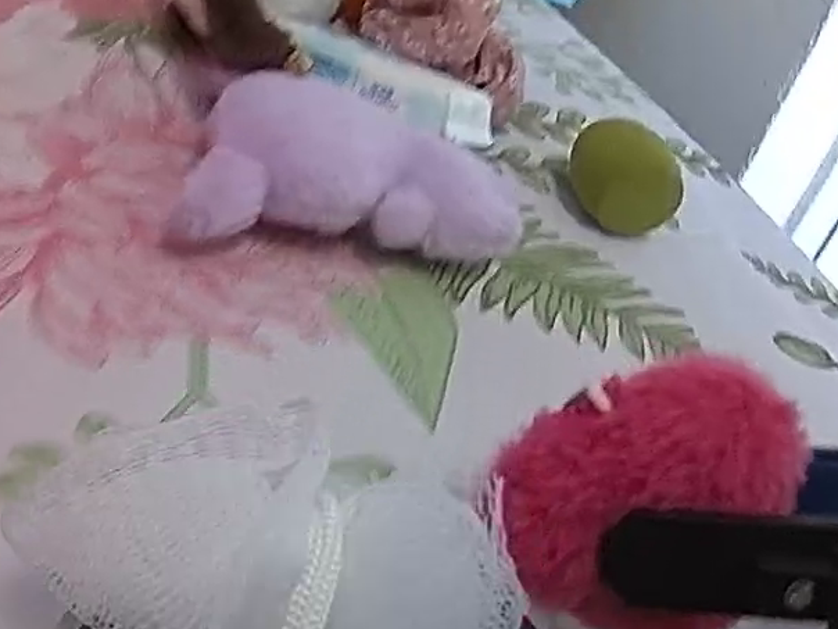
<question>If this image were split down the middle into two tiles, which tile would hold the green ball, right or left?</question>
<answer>right</answer>
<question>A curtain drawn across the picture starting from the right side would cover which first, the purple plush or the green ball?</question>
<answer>the green ball</answer>
